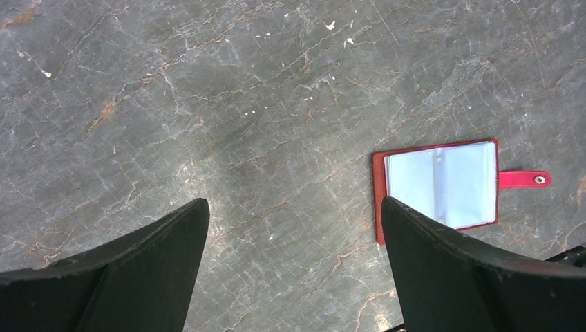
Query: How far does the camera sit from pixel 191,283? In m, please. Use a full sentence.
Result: From the viewpoint of this photo, pixel 191,283 is 0.125 metres away.
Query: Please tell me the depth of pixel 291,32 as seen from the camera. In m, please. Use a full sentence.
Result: The camera sees pixel 291,32 at a depth of 0.298 metres.
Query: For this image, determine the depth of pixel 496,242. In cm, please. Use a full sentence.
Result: Looking through the camera, pixel 496,242 is about 36.9 centimetres away.
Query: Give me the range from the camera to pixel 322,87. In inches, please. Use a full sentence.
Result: From the viewpoint of this photo, pixel 322,87 is 12.2 inches away.
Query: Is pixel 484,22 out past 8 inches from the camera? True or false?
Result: true
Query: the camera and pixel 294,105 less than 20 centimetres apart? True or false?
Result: false
